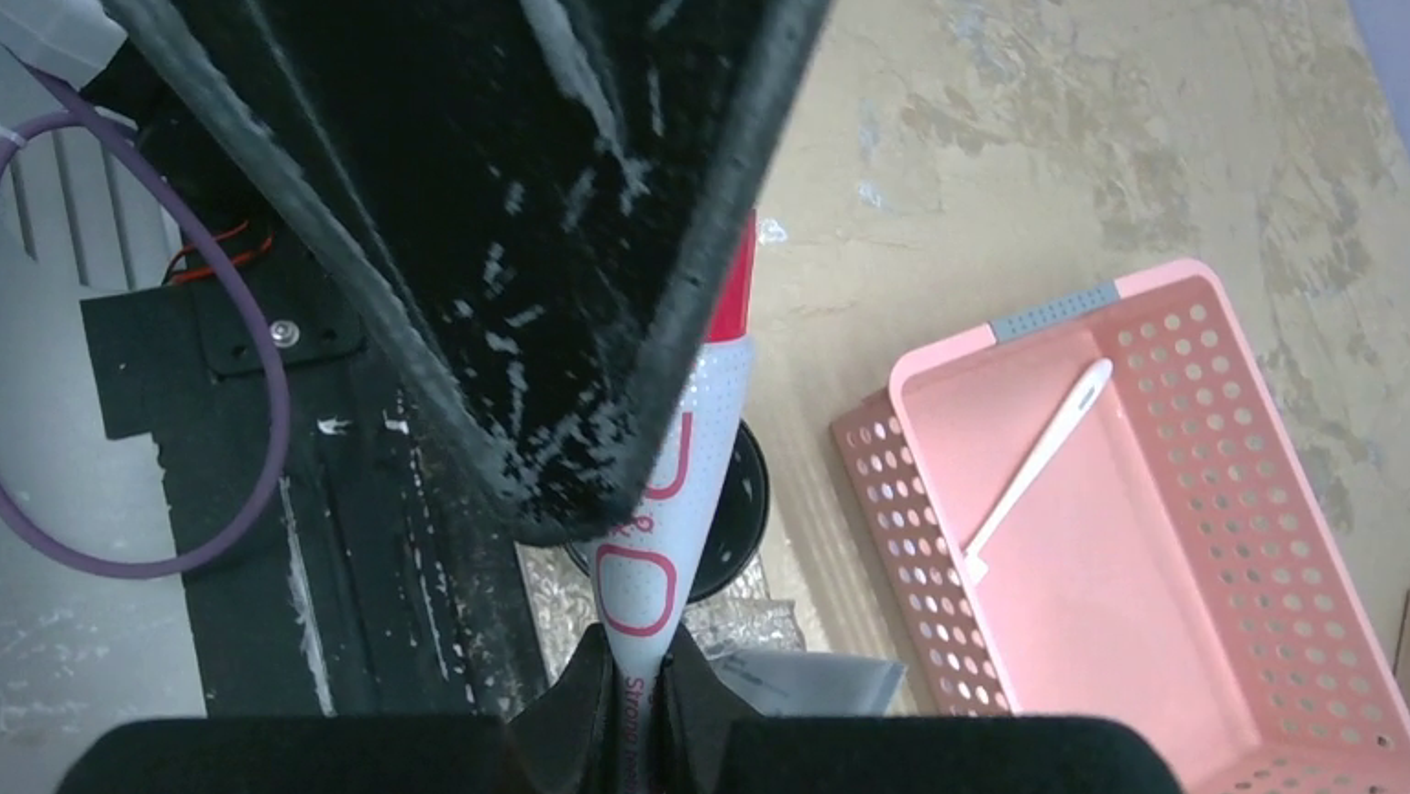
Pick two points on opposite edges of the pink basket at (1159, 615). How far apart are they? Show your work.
Actual span ≈ 21.5 cm
Opposite edges: (934, 691), (1322, 521)
Span in the image = √((1322 - 934)² + (691 - 521)²) = 424 px
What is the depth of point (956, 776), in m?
0.03
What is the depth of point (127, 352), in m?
0.36
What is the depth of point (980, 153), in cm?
49.5
